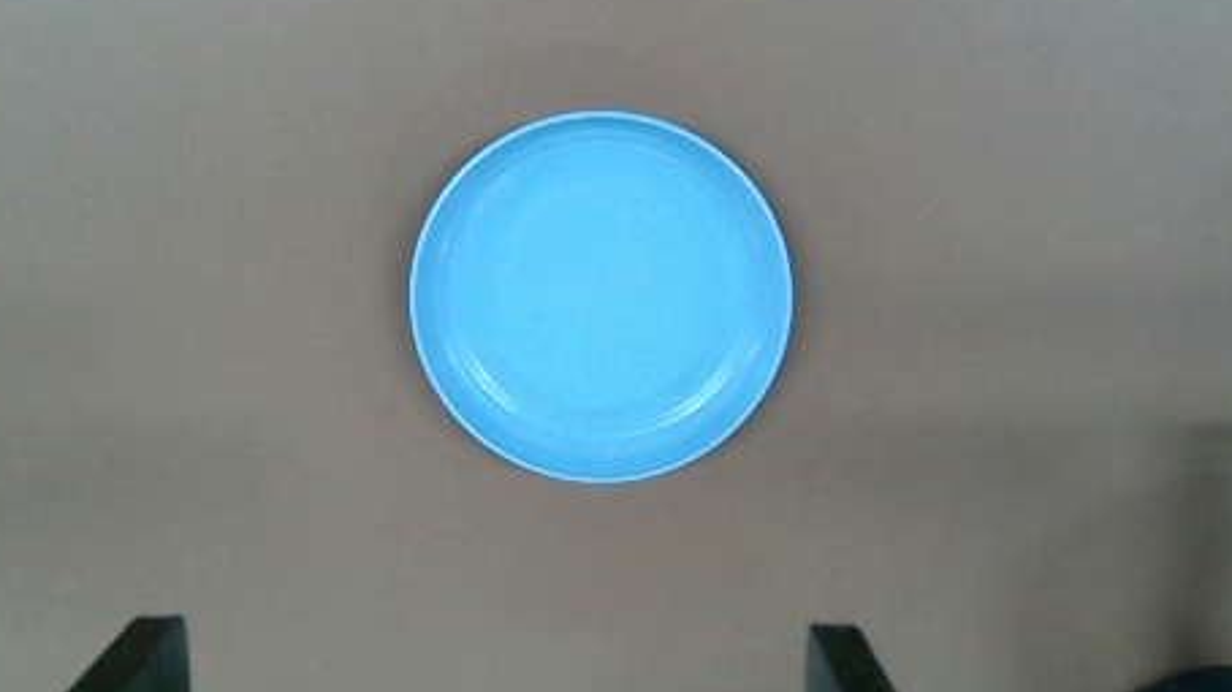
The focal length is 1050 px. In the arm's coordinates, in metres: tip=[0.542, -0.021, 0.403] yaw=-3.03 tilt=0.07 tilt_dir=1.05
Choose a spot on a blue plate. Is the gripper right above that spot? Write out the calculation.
Blue plate: pixel (603, 275)
Going straight down, the gripper lands at: (580, 249)
Gap right in the image ≈ 0.012 m
Gap up in the image ≈ -0.014 m
Image right, in the arm's axes = (cos(yaw), sin(yaw)) = (cos(-3.03), sin(-3.03)) = (-0.994, -0.111)
Image up, in the arm's axes = (-sin(yaw), cos(yaw)) = (0.111, -0.994)
Move = gap right × image right + gap up × image up = 0.012 × (-0.994, -0.111) + (-0.014) × (0.111, -0.994) = (-0.013, 0.013) m
New position = tip + move = (0.542, -0.021) + (-0.013, 0.013) = (0.529, -0.008) m
Length of the move = √((-0.013)² + 0.013²) = 0.018 m
Lined up (within 0.02 m)? 0.018 < 0.02, so yes
